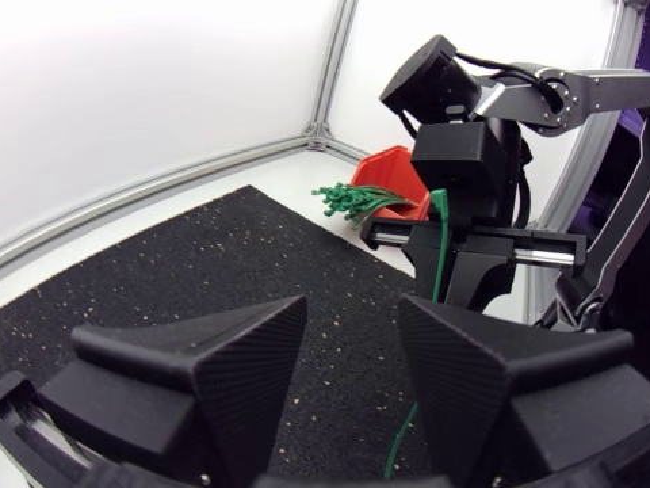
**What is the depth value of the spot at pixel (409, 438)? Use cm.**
26.8 centimeters

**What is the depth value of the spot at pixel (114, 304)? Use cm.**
32.2 centimeters

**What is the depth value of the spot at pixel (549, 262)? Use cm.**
14.7 centimeters

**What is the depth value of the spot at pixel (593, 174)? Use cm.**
49.3 centimeters

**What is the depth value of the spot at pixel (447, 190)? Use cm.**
17.2 centimeters

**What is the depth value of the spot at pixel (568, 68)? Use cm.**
45.3 centimeters

